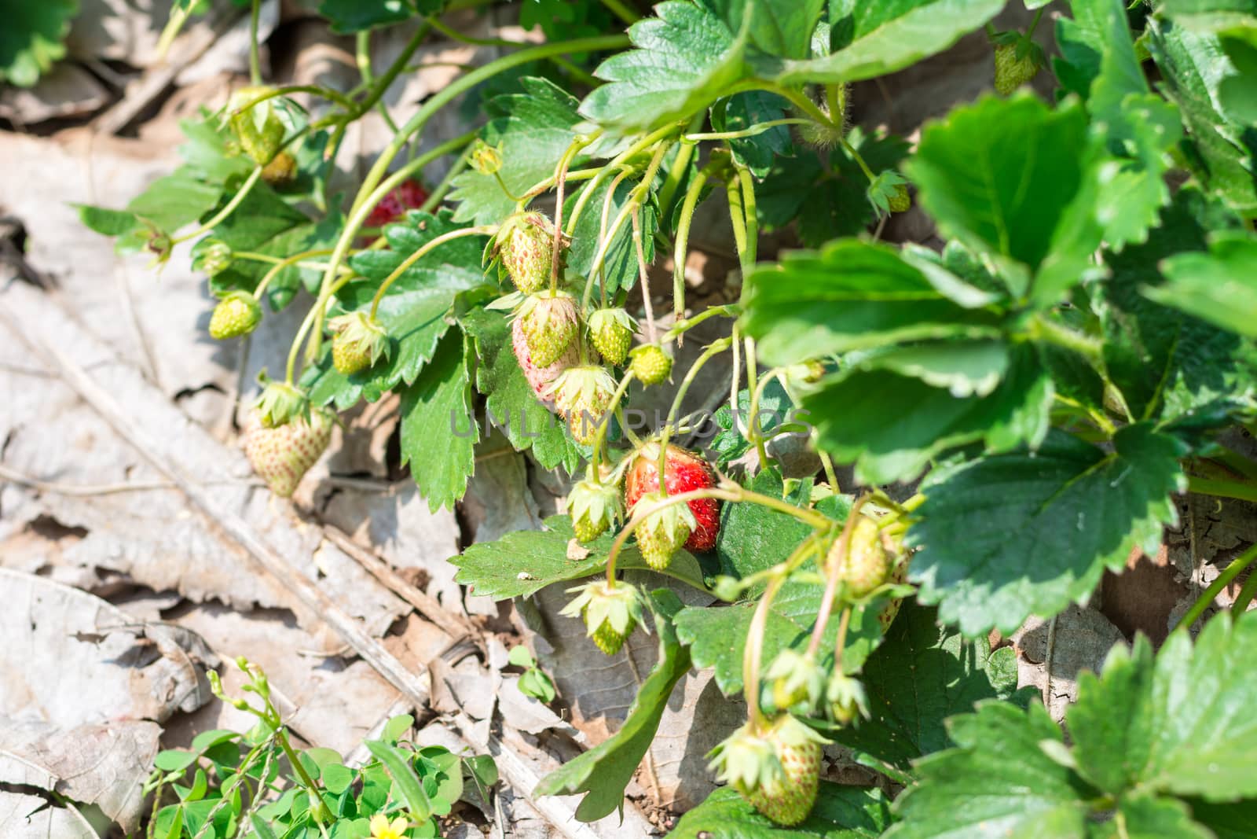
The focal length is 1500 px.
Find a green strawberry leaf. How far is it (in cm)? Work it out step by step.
Position in the image: (1046, 520)
Opposite edges: (913, 580), (1181, 452)
Size in the image = √((1181 - 913)² + (580 - 452)²) = 297 px
True size ≈ 6.5 cm
Distance from the camera = focal length × true size / size in the image = 1500 × 6.5 / 297 = 32.8 cm
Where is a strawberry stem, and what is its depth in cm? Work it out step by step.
Position in the image: (757, 650)
Opposite edges: (752, 726), (804, 542)
Size in the image = √((804 - 752)² + (726 - 542)²) = 191 px
True size ≈ 4.2 cm
Distance from the camera = focal length × true size / size in the image = 1500 × 4.2 / 191 = 33.0 cm
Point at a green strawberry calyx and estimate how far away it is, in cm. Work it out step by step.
Position in the image: (606, 606)
Opposite edges: (563, 606), (641, 610)
Size in the image = √((641 - 563)² + (610 - 606)²) = 78 px
True size ≈ 1.9 cm
Distance from the camera = focal length × true size / size in the image = 1500 × 1.9 / 78 = 36.5 cm
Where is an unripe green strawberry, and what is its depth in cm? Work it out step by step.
Position in the image: (773, 767)
Opposite edges: (729, 736), (815, 796)
Size in the image = √((815 - 729)² + (796 - 736)²) = 105 px
True size ≈ 2.4 cm
Distance from the camera = focal length × true size / size in the image = 1500 × 2.4 / 105 = 34.3 cm
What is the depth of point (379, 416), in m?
0.550
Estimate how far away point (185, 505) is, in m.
0.551
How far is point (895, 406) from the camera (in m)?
0.308
